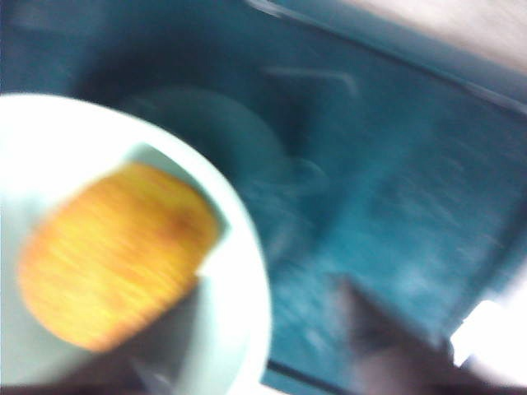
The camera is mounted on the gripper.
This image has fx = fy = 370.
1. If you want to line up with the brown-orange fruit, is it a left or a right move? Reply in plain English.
left
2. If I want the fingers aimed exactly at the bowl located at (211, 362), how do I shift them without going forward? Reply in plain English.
The offset is 2.1 centimetres left and 2.8 centimetres down.
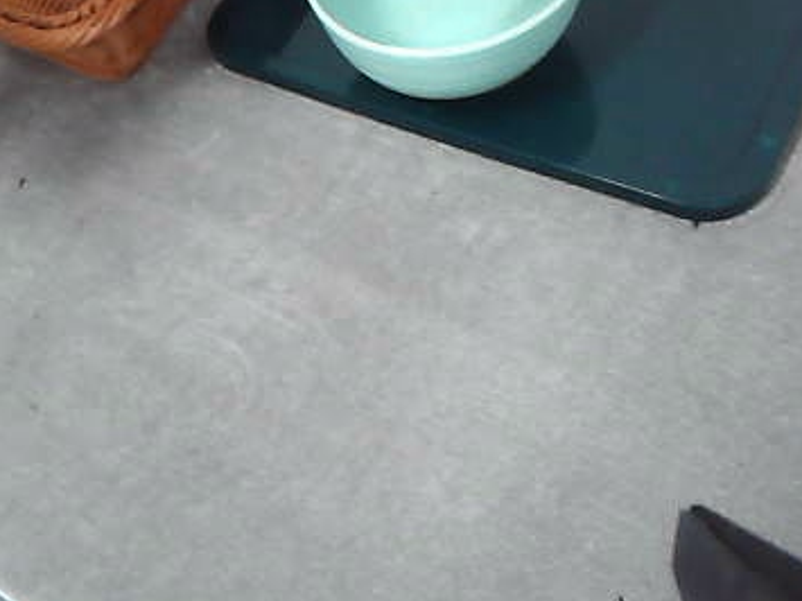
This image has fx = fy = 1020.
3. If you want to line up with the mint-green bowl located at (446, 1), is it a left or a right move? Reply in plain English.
right
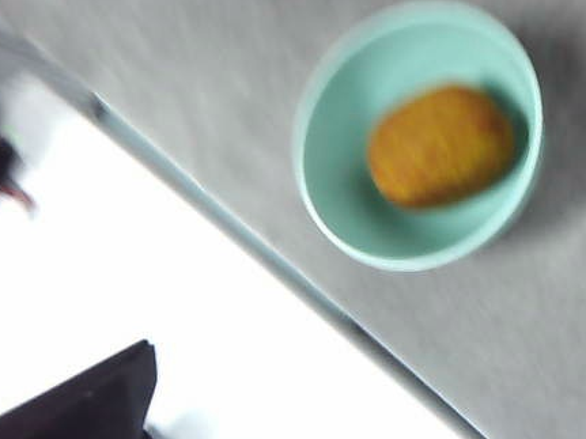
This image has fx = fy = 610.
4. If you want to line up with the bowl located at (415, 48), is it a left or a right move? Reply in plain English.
right
